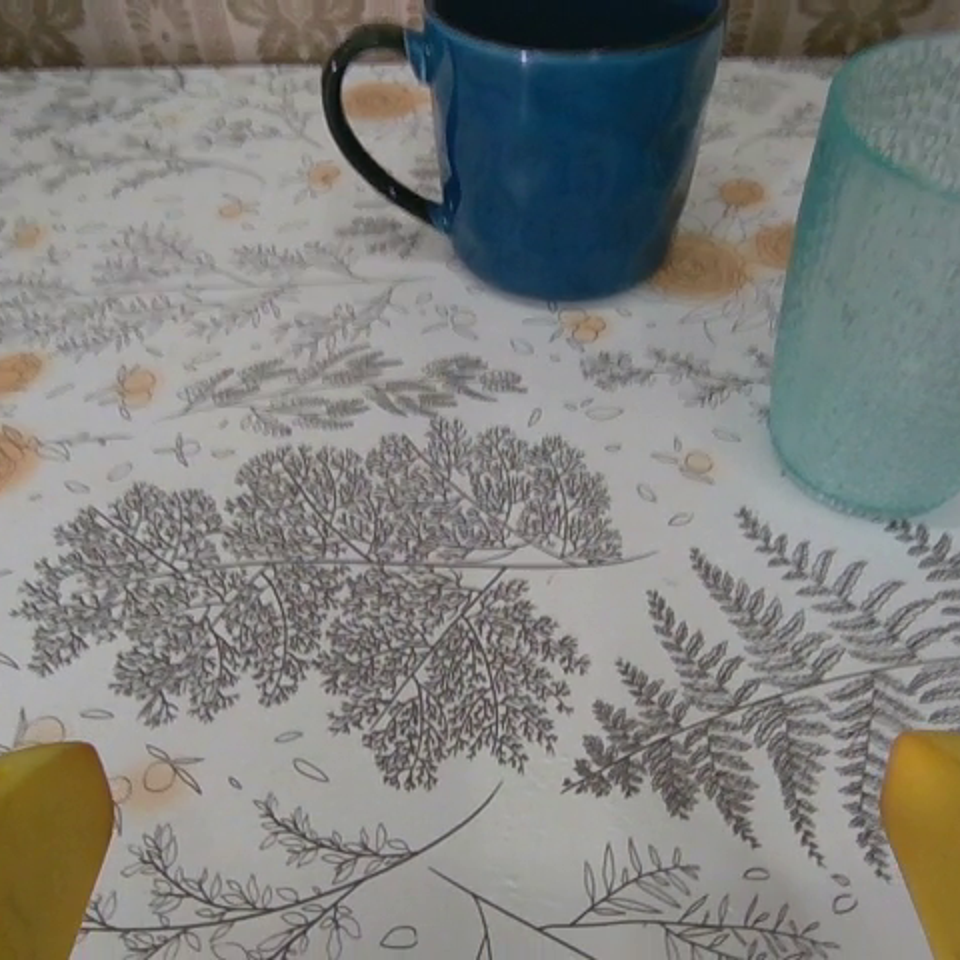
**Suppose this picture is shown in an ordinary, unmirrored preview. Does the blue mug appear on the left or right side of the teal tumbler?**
left

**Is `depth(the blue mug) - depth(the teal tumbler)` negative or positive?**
positive

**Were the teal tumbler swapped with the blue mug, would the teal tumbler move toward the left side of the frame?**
yes

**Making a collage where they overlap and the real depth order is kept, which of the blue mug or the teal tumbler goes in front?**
the teal tumbler

